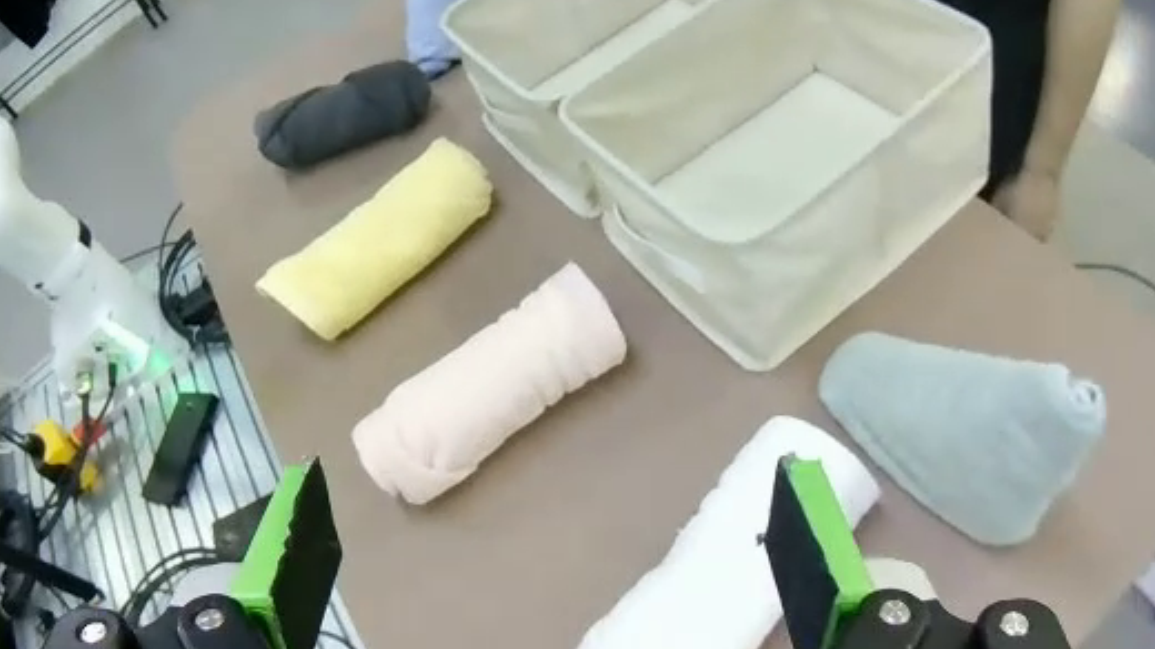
1. open gripper how much for the pink roll @ column 491, row 383?
(a) 5.6 inches (b) 3.0 inches
(b)
2. Let's figure out how wide the yellow roll @ column 380, row 236 is.
(a) 3.3 inches (b) 6.9 inches
(a)
3. camera to the white roll @ column 711, row 605 distance pls
(a) 8.9 inches (b) 16.5 inches (c) 30.3 inches
(b)
4. How far away does the grey-blue cone @ column 967, row 430 sit from the point where this was shot?
(a) 14.6 inches (b) 27.1 inches
(a)
5. how long the yellow roll @ column 380, row 236 in real life
(a) 8.6 inches (b) 14.5 inches
(a)
